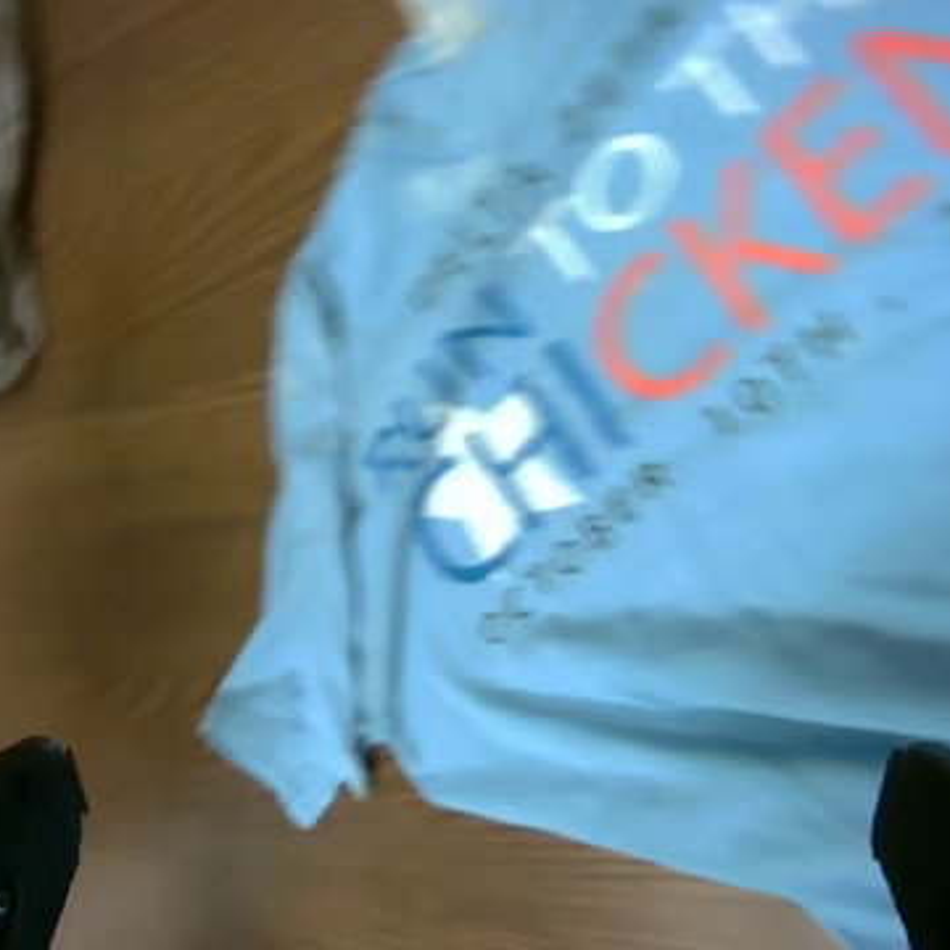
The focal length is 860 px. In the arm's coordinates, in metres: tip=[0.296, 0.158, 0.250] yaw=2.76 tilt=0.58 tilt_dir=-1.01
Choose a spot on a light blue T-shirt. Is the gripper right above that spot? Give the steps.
Light blue T-shirt: at (806, 333)
Where the gripper would land: (806, 506)
Error right in the picture ~ -0.002 m
Error up in the picture ~ 0.065 m
Picture right, in the arm's axes = (cos(yaw), sin(yaw)) = (cos(2.76), sin(2.76)) = (-0.928, 0.372)
Picture up, in the arm's axes = (-sin(yaw), cos(yaw)) = (-0.372, -0.928)
Move = error right * picture right + error up * picture up = -0.002 * (-0.928, 0.372) + 0.065 * (-0.372, -0.928) = (-0.022, -0.061) m
Goal = tip + move = (0.296, 0.158) + (-0.022, -0.061) = (0.274, 0.097) m
Distance to move = sqrt((-0.022)**2 + (-0.061)**2) = 0.065 m
Lined up (within 0.02 m)? 0.065 >= 0.02, so no
